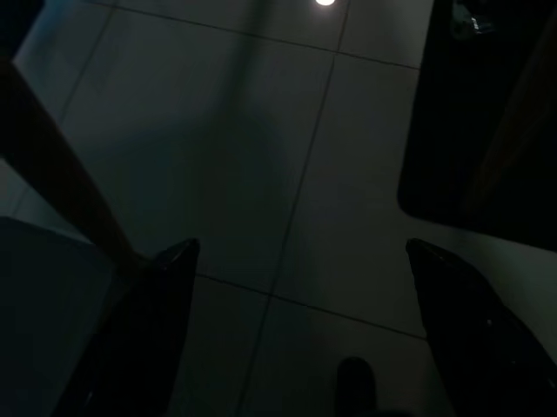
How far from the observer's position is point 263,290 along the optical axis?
2.211 feet

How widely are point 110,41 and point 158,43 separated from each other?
12.1 centimetres

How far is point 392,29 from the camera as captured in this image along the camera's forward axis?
0.829m

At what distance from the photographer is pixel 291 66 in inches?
32.37

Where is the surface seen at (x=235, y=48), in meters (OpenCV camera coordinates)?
(-0.107, -0.395, 0.841)

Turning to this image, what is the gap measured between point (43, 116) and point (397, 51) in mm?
783

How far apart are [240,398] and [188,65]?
740mm

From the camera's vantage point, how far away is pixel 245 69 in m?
0.828

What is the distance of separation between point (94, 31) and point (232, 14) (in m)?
0.351

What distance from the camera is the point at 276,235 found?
70.4 cm

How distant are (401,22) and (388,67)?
0.131 meters

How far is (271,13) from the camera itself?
859 mm

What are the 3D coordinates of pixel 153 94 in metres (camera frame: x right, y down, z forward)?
(-0.299, -0.276, 0.821)

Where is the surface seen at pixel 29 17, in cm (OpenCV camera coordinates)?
(-61.1, -47.0, 83.6)

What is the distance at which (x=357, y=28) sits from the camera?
83.6 cm

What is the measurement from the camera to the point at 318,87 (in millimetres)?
805

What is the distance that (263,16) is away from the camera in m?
0.858

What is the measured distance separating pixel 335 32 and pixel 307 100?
197 millimetres
